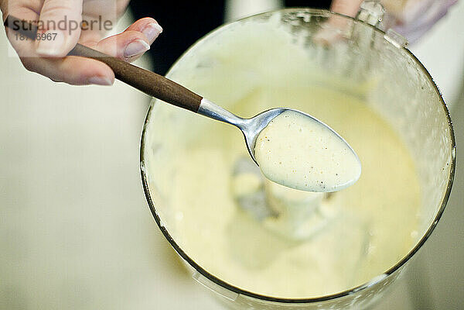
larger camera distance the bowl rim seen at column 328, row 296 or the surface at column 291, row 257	The surface at column 291, row 257.
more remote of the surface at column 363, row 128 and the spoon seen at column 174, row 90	The surface at column 363, row 128.
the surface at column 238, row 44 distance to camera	50.4 centimeters.
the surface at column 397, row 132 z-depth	52.0 centimeters.
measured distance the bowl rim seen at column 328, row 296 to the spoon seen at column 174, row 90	14.0 centimeters.
